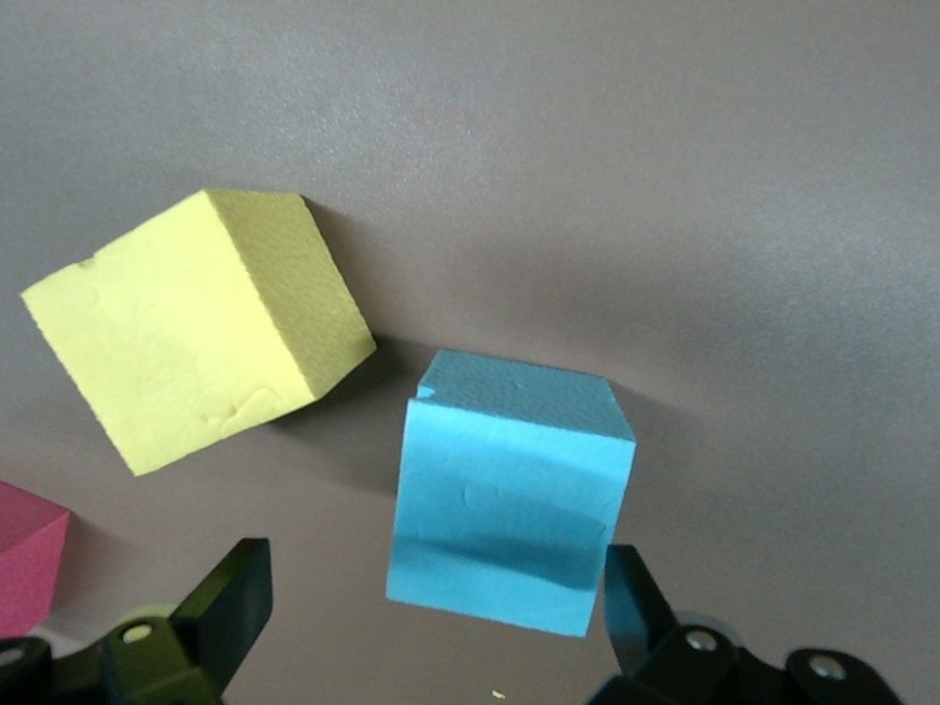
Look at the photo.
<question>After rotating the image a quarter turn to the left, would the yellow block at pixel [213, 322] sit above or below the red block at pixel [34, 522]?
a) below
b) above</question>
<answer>b) above</answer>
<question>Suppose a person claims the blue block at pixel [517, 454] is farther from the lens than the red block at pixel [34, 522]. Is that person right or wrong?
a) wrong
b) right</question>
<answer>a) wrong</answer>
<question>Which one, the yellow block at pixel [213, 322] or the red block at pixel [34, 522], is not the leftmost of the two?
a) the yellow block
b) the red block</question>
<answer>a) the yellow block</answer>
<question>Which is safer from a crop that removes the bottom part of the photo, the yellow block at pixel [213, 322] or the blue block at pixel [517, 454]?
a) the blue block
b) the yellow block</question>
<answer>b) the yellow block</answer>
